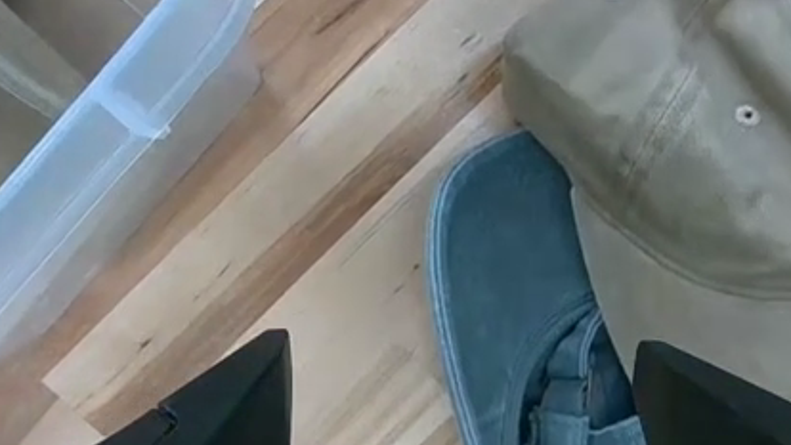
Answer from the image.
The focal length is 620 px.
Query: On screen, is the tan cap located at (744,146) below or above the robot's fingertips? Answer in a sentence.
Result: The tan cap located at (744,146) appears above the robot's fingertips in the image.
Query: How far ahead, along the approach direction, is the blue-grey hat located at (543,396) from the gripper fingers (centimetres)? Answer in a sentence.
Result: Depth-wise, along the approach, the blue-grey hat located at (543,396) lies in front of the fingers by 13 cm.
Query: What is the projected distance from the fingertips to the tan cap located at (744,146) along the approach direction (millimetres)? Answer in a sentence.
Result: The axial distance from the jaws to the tan cap located at (744,146) is 90 mm.
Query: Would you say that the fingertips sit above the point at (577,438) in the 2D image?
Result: Yes.
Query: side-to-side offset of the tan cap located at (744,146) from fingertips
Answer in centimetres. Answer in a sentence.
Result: Taken left-right from the claw, the tan cap located at (744,146) is located 8 cm to the right.
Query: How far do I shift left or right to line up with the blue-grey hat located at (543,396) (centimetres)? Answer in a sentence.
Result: In the left-right direction, the blue-grey hat located at (543,396) is displaced from the claw by 3 cm to the right.
